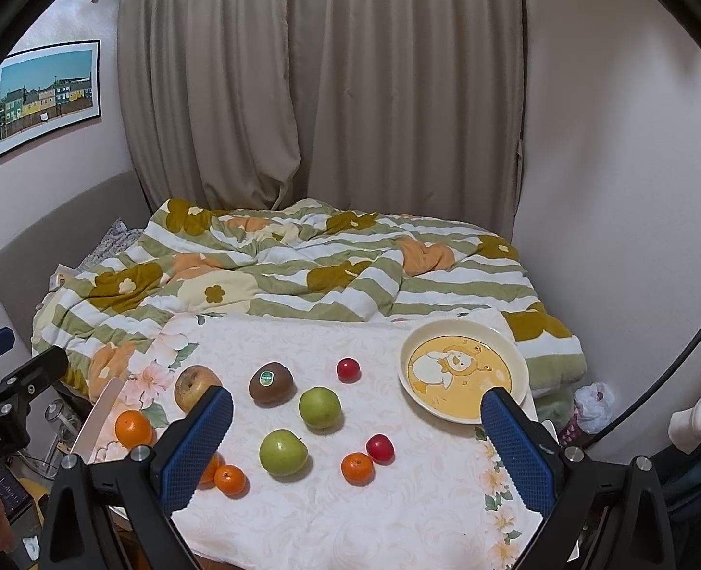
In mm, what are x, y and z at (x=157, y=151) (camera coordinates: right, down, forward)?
(-1113, -795, 1319)

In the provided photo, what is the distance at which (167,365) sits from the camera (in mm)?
421

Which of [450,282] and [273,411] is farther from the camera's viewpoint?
[450,282]

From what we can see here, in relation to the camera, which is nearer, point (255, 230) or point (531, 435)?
point (531, 435)

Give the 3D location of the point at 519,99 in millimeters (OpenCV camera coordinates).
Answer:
(794, -905, 1027)

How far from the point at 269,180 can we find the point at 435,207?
88.0 centimetres

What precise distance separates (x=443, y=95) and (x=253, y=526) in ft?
5.19

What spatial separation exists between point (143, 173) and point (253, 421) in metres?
1.71

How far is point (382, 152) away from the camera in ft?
4.54

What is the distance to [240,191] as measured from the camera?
4.647 ft

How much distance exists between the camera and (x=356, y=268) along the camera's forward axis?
3.130 feet

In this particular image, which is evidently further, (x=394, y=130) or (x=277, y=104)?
(x=394, y=130)

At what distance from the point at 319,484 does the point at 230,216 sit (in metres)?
1.23

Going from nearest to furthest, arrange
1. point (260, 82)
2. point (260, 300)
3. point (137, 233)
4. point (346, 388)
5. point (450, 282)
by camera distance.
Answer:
point (346, 388)
point (260, 300)
point (450, 282)
point (260, 82)
point (137, 233)

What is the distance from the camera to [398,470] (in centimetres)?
29.1

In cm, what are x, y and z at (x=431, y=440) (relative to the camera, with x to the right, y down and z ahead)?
(10.2, 19.3, 32.1)

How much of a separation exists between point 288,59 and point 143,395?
1393 mm

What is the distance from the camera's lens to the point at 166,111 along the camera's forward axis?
46.58 inches

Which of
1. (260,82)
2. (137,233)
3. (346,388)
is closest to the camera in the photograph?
(346,388)

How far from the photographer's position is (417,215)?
1.53 m

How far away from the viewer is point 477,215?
4.915 ft

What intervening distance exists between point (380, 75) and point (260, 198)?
884 mm

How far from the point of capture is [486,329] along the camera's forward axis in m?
0.45
